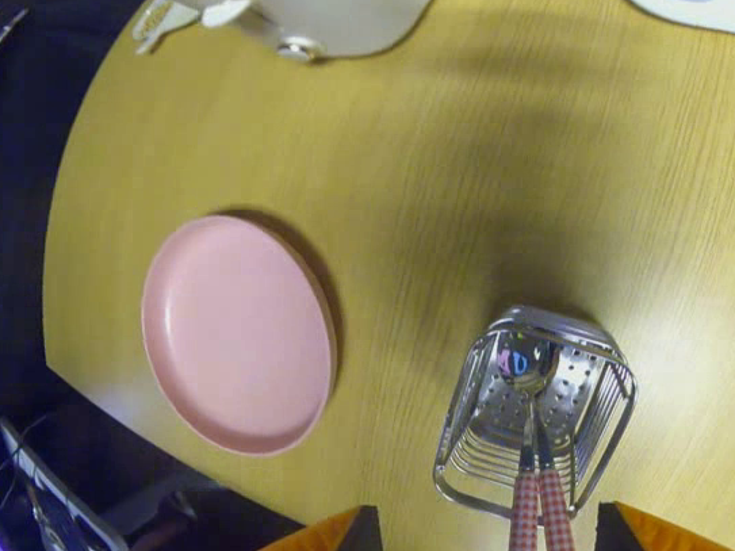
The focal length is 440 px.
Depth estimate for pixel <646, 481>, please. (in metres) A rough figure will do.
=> 0.23
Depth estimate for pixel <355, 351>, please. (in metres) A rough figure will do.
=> 0.32
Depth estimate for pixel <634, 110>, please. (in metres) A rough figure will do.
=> 0.23
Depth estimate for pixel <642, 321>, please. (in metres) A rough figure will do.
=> 0.23
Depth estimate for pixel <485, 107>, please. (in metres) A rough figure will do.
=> 0.27
